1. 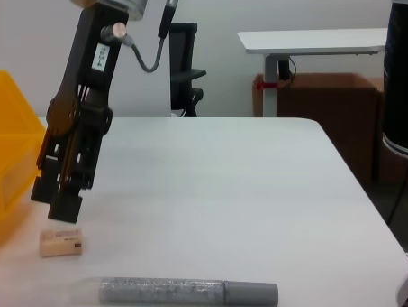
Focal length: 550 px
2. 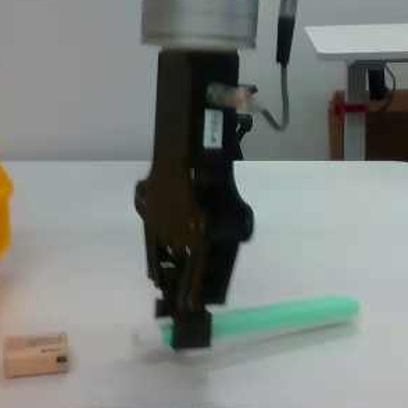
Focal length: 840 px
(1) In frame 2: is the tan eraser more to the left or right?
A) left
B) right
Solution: A
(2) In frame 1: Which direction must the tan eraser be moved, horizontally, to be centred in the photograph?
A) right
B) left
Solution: A
